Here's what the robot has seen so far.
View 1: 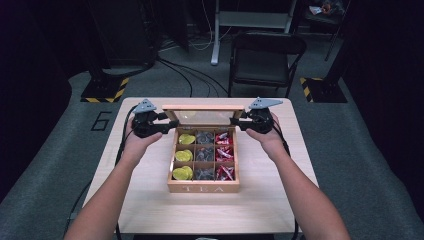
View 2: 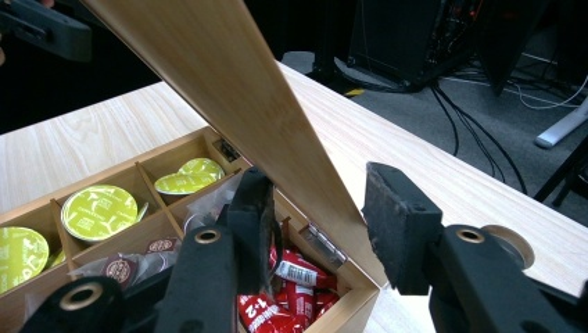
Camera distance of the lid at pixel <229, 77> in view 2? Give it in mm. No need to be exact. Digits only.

53

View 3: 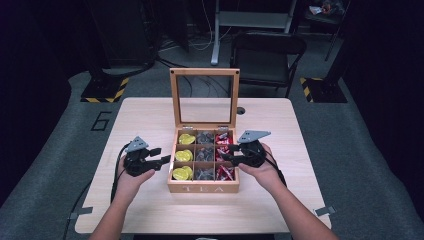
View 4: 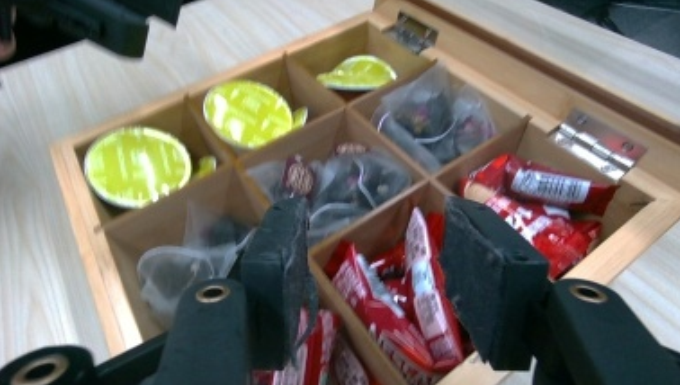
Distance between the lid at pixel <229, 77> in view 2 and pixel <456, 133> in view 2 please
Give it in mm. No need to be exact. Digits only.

1580

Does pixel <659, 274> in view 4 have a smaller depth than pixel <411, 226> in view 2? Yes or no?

no

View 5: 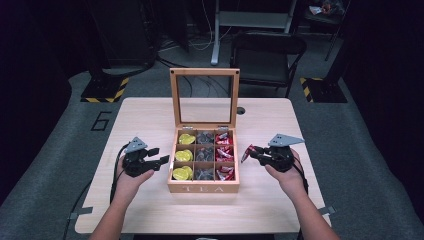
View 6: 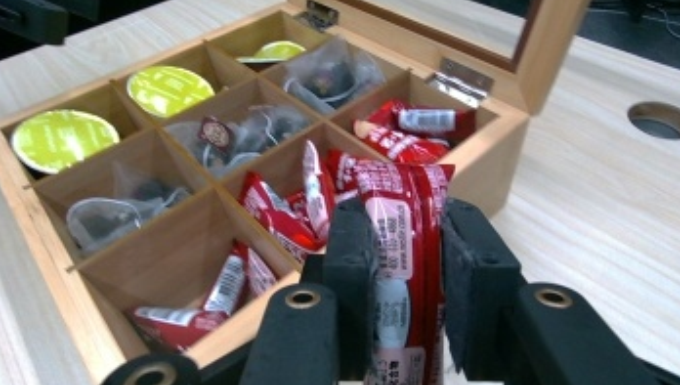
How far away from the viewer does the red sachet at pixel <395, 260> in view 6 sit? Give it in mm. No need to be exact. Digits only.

83

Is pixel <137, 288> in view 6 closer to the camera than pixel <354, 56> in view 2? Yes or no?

yes

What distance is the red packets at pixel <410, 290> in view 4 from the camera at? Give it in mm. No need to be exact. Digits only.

155

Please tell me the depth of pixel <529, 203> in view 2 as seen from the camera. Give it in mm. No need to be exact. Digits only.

331

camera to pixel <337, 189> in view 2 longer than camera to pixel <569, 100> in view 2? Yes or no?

no

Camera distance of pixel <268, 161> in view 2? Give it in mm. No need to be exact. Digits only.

68

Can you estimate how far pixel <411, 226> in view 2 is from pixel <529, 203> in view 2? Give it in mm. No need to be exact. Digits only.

350

